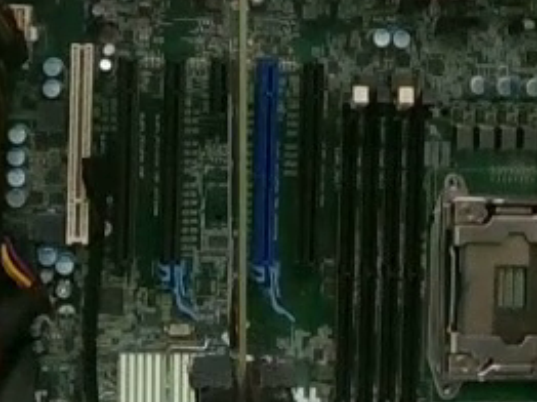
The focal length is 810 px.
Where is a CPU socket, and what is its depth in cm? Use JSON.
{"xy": [509, 271], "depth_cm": 36.6}
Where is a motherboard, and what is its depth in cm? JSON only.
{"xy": [412, 148], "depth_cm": 36.3}
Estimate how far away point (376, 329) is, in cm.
36.2
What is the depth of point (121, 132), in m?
0.35
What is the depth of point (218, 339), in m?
0.36
